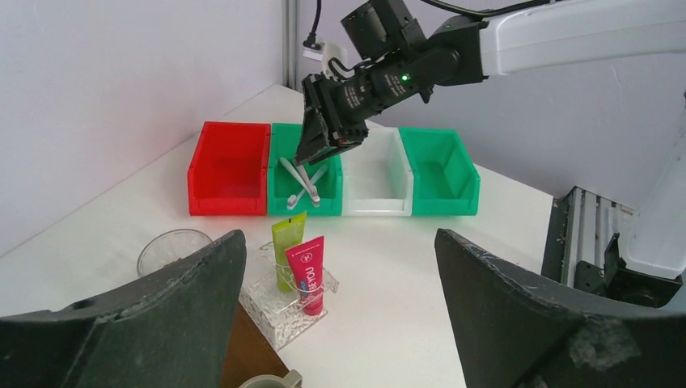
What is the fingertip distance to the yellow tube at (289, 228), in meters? 0.266 m
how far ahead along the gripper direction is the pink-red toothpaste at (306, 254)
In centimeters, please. 11.6 cm
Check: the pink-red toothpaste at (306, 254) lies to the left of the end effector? Yep
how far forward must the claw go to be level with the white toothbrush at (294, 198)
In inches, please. 10.2 in
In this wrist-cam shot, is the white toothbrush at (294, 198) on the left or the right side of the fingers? Left
